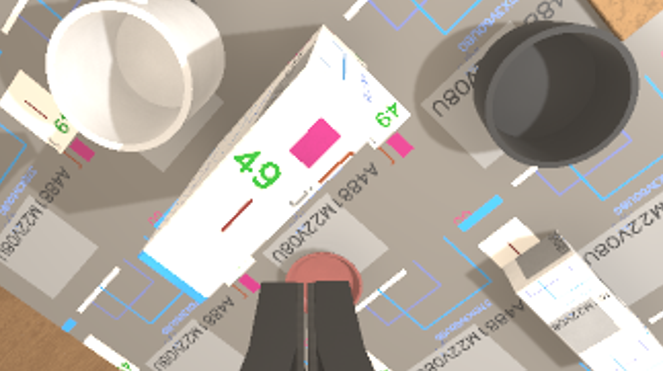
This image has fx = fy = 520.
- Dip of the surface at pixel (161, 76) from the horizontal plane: 0°
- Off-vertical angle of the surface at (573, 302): 90°
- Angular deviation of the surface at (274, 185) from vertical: 90°
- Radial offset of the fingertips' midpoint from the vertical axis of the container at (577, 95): 12.3 centimetres
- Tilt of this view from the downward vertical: 23°
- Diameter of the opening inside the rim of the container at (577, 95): 6.9 centimetres
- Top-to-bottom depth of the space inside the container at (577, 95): 3.8 centimetres
